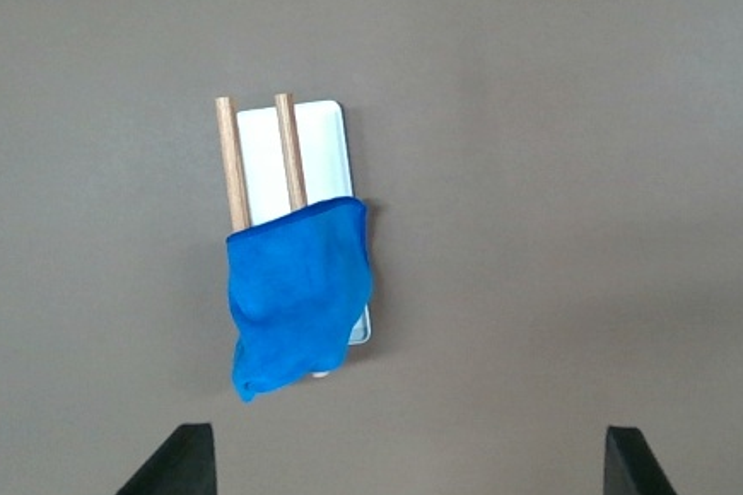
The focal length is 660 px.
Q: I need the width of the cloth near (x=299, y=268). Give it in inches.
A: 5.0 in
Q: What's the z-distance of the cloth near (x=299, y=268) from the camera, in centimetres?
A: 56.0 cm
